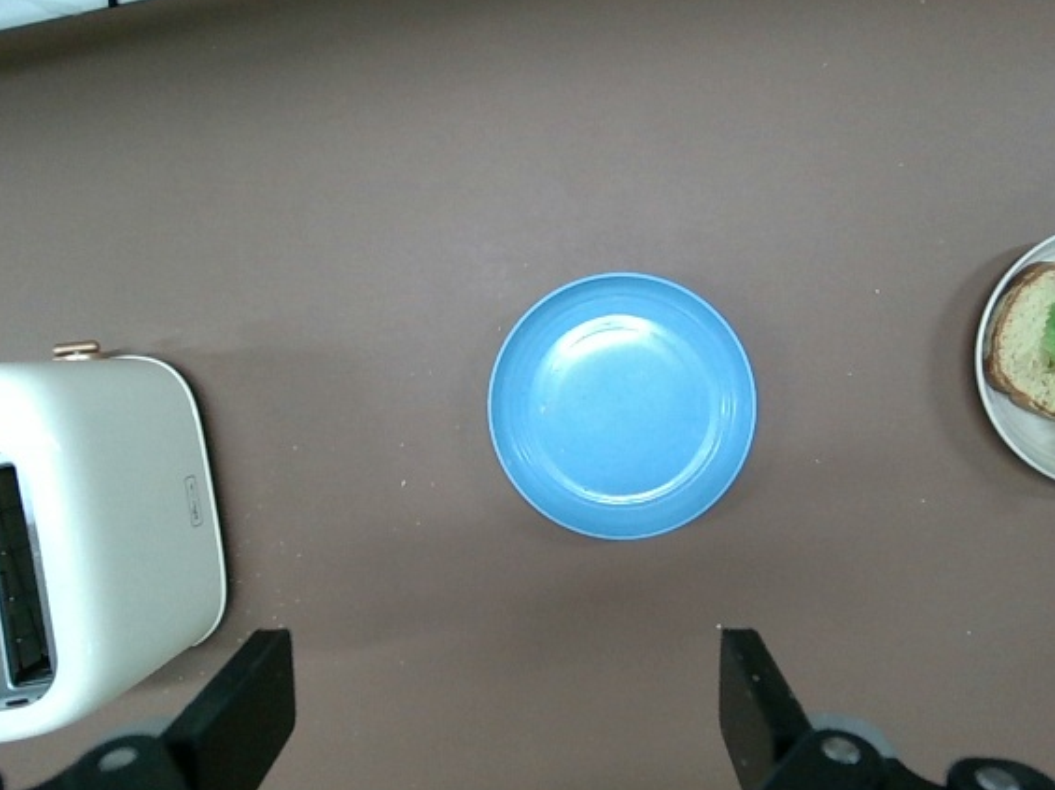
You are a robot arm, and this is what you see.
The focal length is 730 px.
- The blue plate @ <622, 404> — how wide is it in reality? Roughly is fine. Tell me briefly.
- 200 millimetres or so.
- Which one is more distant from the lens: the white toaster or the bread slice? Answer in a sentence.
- That would be the bread slice.
